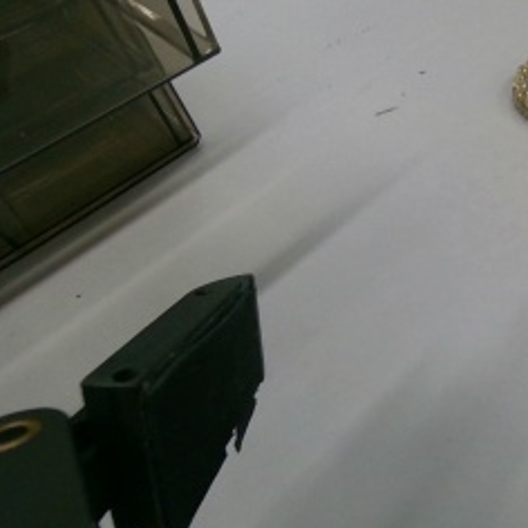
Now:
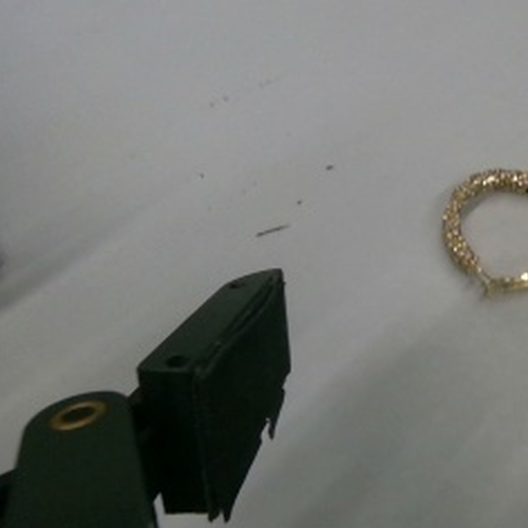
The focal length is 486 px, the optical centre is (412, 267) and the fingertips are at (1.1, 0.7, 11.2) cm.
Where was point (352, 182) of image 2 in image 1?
[440, 79]
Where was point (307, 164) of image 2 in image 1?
[405, 72]
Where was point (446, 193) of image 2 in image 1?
[513, 76]
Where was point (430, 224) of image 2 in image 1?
[503, 96]
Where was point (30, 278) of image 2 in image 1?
[222, 152]
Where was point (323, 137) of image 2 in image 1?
[414, 56]
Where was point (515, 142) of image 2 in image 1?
out of view
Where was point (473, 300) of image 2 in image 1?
out of view
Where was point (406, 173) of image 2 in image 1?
[480, 67]
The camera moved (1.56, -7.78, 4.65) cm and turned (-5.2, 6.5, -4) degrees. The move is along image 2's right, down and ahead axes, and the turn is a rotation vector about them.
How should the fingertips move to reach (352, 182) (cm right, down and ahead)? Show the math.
In image 1: (440, 79)
Lens distortion: small
With the camera's turn undone = (440, 79) rotated by (5.2, -6.5, 4) degrees = (400, 27)
Parallax in y = 27 - 182 = -155 px
Pixels from centre = 27 - 267 = -240 px
Depth = (focal length * move down - pixels from centre * move ahead) / parallax = (486 * (-7.78) - (-240) * 4.65) / (-155) = (-3781.08 - (-1116)) / (-155) = -2665.08 / (-155) = 17.2 cm
Right of the camera = (x - centre x) * depth / focal length = (352 - 412) * 17.2 / 486 = -2.1 cm
Down from the camera = (y - centre y) * depth / focal length = (182 - 267) * 17.2 / 486 = -3.0 cm
Offset = (right, down, depth) - fingertips = (-2.1, -3.0, 17.2) - (1.1, 0.7, 11.2) = (-3.2, -3.7, 6.0) cm
Would closing now pinch that exact spot? no
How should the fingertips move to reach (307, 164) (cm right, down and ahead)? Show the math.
In image 1: (405, 72)
Lens distortion: small
With the camera's turn undone = (405, 72) rotated by (5.2, -6.5, 4) degrees = (364, 15)
Parallax in y = 15 - 164 = -149 px
Pixels from centre = 15 - 267 = -252 px
Depth = (focal length * move down - pixels from centre * move ahead) / parallax = (486 * (-7.78) - (-252) * 4.65) / (-149) = (-3781.08 - (-1171.8)) / (-149) = -2609.28 / (-149) = 17.5 cm
Right of the camera = (x - centre x) * depth / focal length = (307 - 412) * 17.5 / 486 = -3.8 cm
Down from the camera = (y - centre y) * depth / focal length = (164 - 267) * 17.5 / 486 = -3.7 cm
Offset = (right, down, depth) - fingertips = (-3.8, -3.7, 17.5) - (1.1, 0.7, 11.2) = (-4.9, -4.4, 6.3) cm
Would closing now pinch that exact spot? no
